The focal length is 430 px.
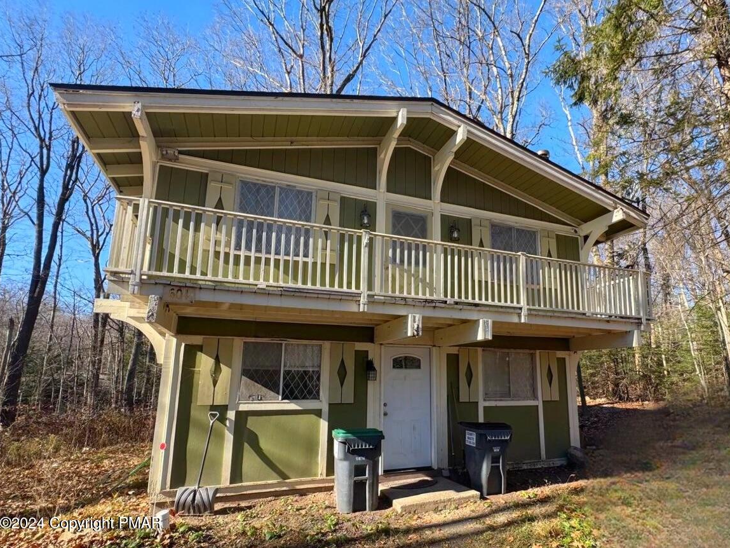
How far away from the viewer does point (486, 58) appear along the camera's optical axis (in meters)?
17.3

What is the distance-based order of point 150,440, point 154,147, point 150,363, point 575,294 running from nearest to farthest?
point 154,147 → point 575,294 → point 150,440 → point 150,363

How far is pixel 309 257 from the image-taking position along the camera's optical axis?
5815 millimetres

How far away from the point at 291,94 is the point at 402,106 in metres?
1.83

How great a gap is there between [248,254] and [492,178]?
5.11m

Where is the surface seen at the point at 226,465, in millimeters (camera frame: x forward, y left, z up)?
(6215, 2012, -2774)

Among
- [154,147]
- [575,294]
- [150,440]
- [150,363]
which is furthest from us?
[150,363]

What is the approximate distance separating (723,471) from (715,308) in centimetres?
742

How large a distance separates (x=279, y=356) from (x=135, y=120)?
154 inches

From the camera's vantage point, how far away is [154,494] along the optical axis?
594cm

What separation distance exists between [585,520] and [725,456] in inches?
99.5

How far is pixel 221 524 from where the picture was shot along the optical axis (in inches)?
211

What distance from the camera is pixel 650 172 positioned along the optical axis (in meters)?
8.00

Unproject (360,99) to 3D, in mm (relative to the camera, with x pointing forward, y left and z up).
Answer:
(6731, 70, 2748)

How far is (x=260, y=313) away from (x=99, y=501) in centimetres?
349

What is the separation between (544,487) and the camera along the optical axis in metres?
6.93

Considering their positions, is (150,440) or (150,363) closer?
(150,440)

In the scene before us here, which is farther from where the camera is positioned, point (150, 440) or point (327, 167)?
point (150, 440)

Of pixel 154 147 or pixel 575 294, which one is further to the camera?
pixel 575 294

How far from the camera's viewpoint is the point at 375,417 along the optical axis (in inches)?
282

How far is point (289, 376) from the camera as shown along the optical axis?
685 cm

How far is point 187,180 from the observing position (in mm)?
6537

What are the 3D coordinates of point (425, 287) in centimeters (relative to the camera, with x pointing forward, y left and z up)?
(685, -98, -22)
